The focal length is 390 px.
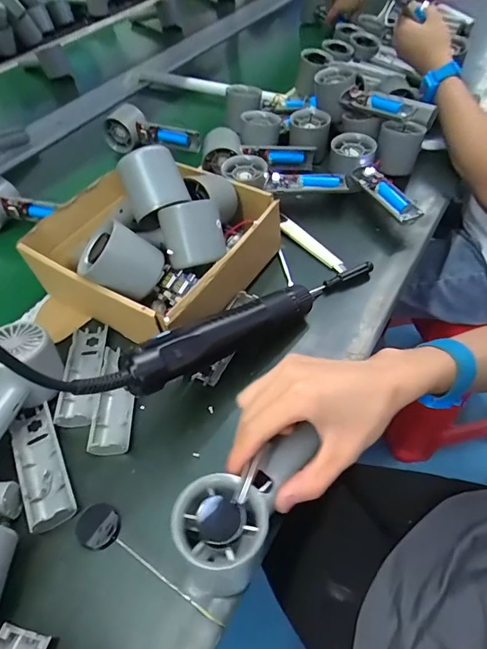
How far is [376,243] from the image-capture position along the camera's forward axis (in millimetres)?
494

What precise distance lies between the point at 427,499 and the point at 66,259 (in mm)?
488

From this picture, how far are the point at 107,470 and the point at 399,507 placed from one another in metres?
0.317

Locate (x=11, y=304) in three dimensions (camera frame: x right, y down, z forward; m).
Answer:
(-0.431, -0.037, 0.734)

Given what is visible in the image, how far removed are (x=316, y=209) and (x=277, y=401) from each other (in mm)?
323

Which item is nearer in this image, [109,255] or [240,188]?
[109,255]

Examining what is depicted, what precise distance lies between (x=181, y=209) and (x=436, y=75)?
0.449m

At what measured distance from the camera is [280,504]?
0.867 feet

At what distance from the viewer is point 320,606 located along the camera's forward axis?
1.221 ft

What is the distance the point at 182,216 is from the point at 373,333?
0.706 ft

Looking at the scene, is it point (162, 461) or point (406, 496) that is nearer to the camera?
point (162, 461)

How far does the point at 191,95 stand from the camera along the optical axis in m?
0.773

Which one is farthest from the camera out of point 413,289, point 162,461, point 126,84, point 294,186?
point 126,84

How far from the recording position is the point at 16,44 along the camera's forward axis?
3.165 ft

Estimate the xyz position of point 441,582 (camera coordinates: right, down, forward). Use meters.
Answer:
(0.173, 0.226, 0.345)

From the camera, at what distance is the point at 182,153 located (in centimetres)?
63.8

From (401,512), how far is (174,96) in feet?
2.718

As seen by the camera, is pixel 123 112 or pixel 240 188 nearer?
pixel 240 188

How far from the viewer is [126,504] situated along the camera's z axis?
30.9 centimetres

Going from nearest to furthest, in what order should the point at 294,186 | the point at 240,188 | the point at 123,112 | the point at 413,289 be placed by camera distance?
the point at 240,188
the point at 294,186
the point at 123,112
the point at 413,289

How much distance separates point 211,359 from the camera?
32.1 cm

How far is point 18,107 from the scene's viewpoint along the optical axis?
1019mm

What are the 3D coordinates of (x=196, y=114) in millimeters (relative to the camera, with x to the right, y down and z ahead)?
(-97, -435, 818)
